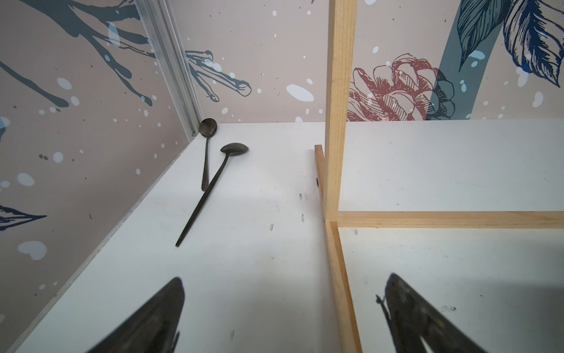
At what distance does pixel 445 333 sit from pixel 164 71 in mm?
525

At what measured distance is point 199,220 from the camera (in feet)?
0.84

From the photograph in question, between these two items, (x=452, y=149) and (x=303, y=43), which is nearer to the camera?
(x=452, y=149)

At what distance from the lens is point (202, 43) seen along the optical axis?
42.1 centimetres

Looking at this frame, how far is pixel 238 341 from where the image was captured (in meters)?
0.16

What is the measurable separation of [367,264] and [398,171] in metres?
0.16

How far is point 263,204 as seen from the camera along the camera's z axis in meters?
0.27

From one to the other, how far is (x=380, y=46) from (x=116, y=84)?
0.48 metres

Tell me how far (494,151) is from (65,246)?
24.98 inches

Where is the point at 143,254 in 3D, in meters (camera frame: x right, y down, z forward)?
(-0.156, 0.088, 0.226)

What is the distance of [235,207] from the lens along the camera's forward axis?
0.27 metres

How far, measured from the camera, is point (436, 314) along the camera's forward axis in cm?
6.7

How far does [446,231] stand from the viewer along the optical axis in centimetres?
21.7

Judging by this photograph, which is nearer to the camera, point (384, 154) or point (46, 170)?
point (46, 170)

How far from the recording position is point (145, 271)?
21.1 centimetres

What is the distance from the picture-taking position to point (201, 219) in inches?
10.11

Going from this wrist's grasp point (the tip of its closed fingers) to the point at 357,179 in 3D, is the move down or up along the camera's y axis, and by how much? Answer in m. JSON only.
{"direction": "up", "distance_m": 0.041}

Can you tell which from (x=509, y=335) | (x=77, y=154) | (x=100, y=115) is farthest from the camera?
(x=100, y=115)

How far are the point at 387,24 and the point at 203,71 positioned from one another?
387mm

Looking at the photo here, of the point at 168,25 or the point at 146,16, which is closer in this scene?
the point at 146,16

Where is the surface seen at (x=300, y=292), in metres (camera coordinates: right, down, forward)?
(0.018, 0.103, 0.183)

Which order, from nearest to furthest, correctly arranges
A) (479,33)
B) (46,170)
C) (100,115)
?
(46,170)
(100,115)
(479,33)

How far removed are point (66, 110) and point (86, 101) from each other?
0.03m

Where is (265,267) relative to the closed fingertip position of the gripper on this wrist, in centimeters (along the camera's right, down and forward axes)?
(-1.6, 4.1, 10.8)

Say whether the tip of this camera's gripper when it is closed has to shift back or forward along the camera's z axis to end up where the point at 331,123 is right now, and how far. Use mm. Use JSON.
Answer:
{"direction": "forward", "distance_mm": 52}

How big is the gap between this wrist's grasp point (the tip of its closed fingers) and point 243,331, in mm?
105

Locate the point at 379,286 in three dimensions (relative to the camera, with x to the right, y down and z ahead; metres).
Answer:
(0.090, 0.098, 0.182)
